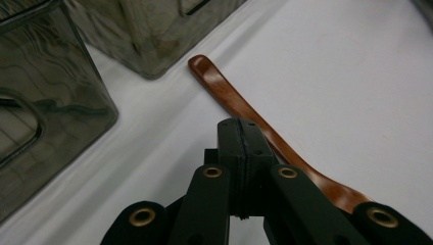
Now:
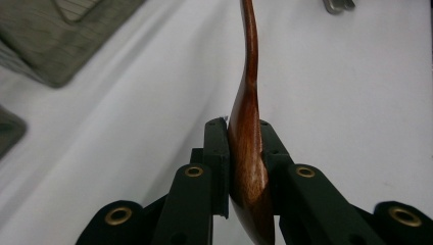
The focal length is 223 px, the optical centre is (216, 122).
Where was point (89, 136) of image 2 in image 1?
[179, 134]
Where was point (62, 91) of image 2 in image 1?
[154, 84]
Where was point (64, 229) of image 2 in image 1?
hidden
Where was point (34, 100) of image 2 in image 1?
[126, 89]
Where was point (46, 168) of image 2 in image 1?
[134, 162]
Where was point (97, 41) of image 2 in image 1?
[194, 38]
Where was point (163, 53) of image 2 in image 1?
[258, 59]
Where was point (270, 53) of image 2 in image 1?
[376, 73]
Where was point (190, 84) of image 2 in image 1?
[288, 95]
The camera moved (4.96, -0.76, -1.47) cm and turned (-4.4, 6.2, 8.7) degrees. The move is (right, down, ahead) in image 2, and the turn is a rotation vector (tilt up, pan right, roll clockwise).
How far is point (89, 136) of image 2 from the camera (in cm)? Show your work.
In image 1: (179, 134)
Lens distortion: small
With the camera's turn undone = (179, 134) rotated by (4.4, -6.2, -8.7) degrees = (155, 124)
Disparity in x = 155 - 89 = 66 px
Pixels from centre = 155 - 216 = -61 px
Depth = (focal length * move right - pixels from centre * move ahead) / disparity = (223 * 4.96 - (-61) * (-1.47)) / 66 = (1106.08 - 89.67) / 66 = 1016.41 / 66 = 15.4 cm
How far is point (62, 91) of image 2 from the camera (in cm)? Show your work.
In image 1: (154, 84)
Lens distortion: small
With the camera's turn undone = (154, 84) rotated by (4.4, -6.2, -8.7) degrees = (119, 77)
Disparity in x = 119 - 62 = 57 px
Pixels from centre = 119 - 216 = -97 px
Depth = (focal length * move right - pixels from centre * move ahead) / disparity = (223 * 4.96 - (-97) * (-1.47)) / 57 = (1106.08 - 142.59) / 57 = 963.49 / 57 = 16.9 cm
